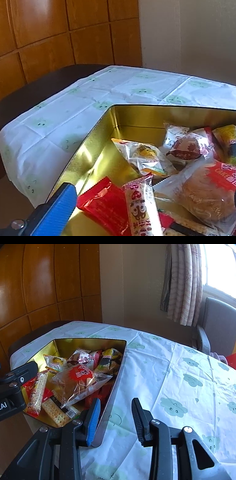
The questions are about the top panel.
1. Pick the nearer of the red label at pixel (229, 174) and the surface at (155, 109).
red label at pixel (229, 174)
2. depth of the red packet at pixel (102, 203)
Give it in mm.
224
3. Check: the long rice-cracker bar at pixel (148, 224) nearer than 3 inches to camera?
nope
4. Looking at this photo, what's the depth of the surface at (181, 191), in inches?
8.3
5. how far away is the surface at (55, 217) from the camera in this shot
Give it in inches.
3.3
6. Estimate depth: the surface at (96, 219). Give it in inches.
8.4
